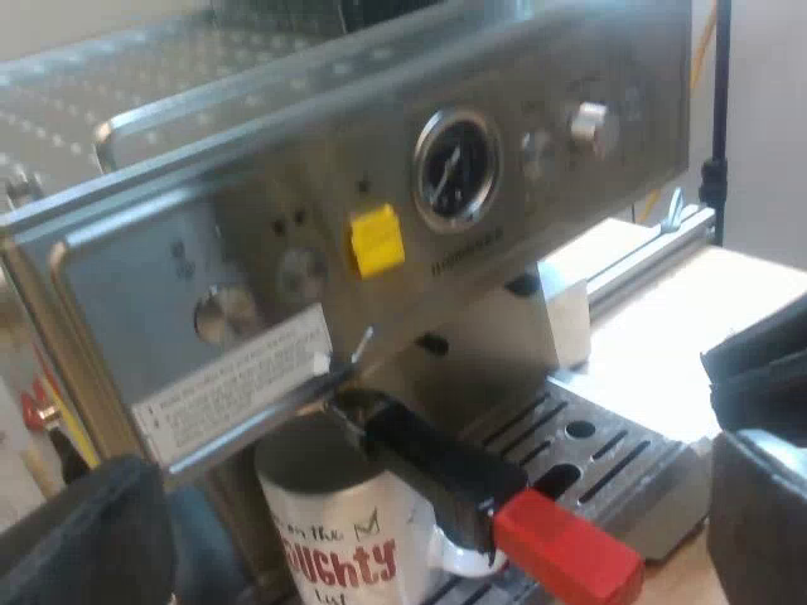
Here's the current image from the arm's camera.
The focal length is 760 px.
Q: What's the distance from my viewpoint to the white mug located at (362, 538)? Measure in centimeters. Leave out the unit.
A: 35.4
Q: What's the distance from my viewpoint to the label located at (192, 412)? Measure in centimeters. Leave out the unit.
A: 24.0
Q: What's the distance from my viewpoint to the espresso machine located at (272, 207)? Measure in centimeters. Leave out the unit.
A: 23.6
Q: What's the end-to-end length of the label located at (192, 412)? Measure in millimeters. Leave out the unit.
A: 68
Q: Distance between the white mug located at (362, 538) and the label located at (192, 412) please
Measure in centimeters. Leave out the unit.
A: 14.2
